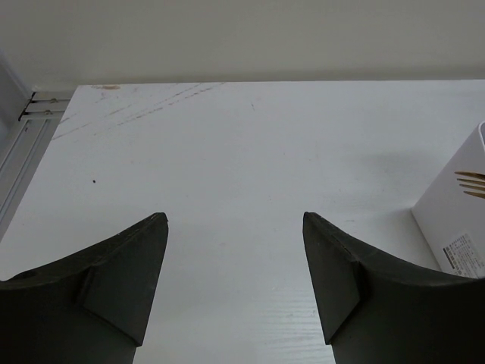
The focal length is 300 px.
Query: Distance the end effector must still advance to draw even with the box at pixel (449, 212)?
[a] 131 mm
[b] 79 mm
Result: [b]
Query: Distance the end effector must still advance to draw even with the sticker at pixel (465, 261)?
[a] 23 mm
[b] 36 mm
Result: [b]
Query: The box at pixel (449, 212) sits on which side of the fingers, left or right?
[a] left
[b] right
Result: [b]
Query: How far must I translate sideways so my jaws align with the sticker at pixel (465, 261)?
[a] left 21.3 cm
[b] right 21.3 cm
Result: [b]
